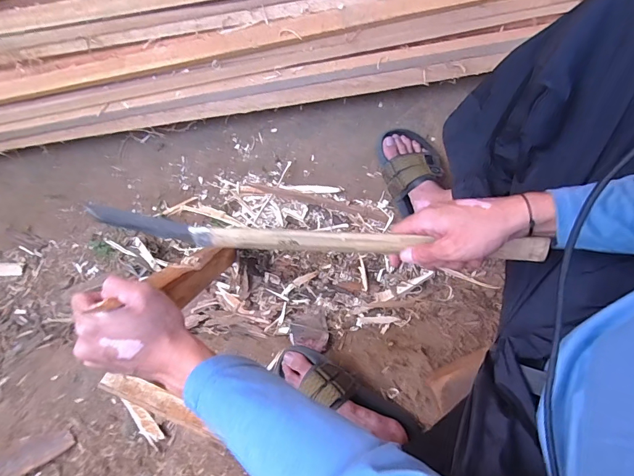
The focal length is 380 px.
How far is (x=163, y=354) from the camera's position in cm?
36.8

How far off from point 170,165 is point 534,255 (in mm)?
704

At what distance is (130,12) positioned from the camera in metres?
0.594

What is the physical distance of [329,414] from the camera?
331 mm

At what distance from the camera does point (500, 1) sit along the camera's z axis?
58.1 cm

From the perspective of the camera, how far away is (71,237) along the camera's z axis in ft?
2.866

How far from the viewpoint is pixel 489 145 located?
557 mm

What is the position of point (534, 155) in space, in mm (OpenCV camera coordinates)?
(262, -100, 462)

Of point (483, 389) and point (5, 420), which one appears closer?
point (483, 389)

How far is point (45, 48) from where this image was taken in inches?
25.43

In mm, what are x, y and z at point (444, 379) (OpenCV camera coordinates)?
(190, 211, 571)

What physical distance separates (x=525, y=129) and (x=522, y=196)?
4.43 inches

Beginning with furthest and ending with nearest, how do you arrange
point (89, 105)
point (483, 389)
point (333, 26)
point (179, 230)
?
1. point (89, 105)
2. point (333, 26)
3. point (179, 230)
4. point (483, 389)

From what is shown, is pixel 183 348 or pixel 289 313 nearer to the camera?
pixel 183 348

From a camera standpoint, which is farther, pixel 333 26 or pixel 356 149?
pixel 356 149

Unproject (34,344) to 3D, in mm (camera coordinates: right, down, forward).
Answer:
(-593, 223, 804)

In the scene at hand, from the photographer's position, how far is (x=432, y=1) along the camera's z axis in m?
0.577

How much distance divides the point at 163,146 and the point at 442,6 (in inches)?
23.15

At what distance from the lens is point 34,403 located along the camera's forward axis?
2.411 feet

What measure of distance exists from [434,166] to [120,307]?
60.2 cm

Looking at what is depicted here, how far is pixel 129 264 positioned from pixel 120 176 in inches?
7.55

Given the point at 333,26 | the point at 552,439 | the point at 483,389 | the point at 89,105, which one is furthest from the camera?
the point at 89,105

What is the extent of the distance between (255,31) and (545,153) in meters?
0.464
